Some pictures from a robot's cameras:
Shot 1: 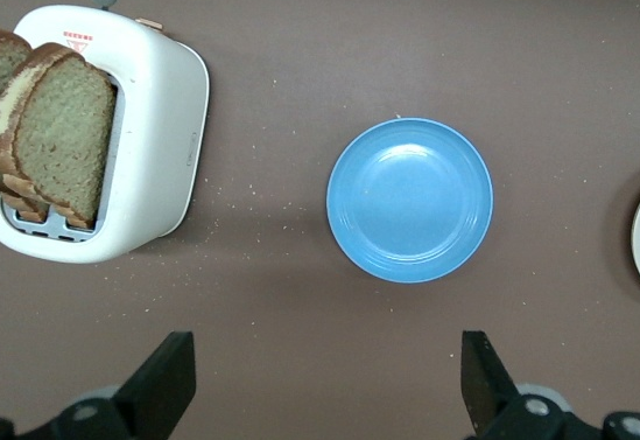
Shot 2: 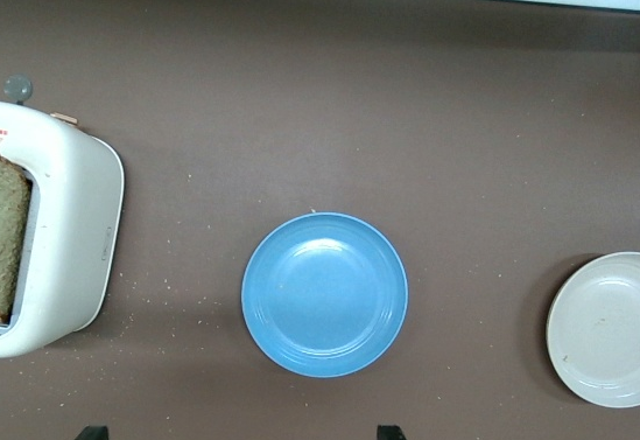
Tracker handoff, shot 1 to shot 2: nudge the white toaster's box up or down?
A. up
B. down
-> B
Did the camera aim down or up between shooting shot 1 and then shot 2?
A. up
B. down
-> A
